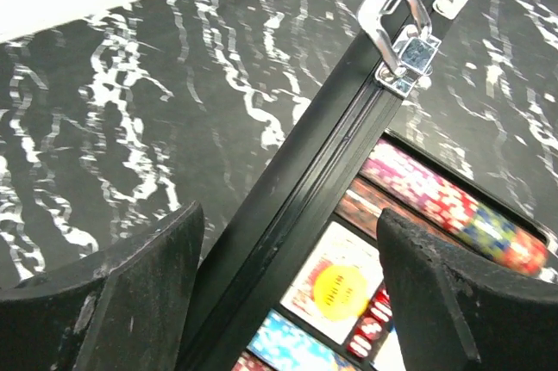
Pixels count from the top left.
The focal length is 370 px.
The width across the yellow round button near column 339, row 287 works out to 48 mm.
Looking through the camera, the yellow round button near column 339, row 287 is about 332 mm away.
